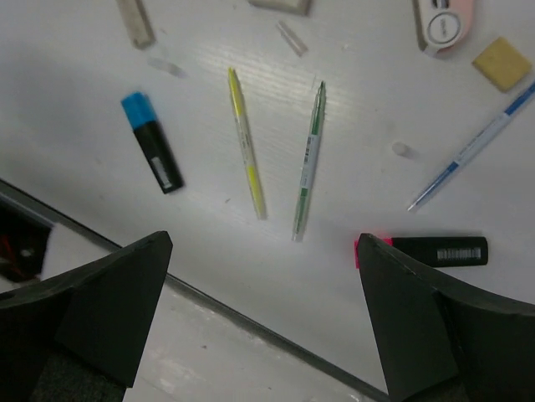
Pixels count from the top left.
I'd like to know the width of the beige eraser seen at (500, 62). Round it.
0.03 meters
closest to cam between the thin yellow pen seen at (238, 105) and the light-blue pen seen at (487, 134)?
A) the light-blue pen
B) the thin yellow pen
A)
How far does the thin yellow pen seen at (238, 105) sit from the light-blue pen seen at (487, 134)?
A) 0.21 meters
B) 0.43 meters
A)
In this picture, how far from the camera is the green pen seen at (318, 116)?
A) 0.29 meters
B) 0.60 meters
A)
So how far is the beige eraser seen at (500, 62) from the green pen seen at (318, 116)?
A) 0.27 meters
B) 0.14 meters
B)
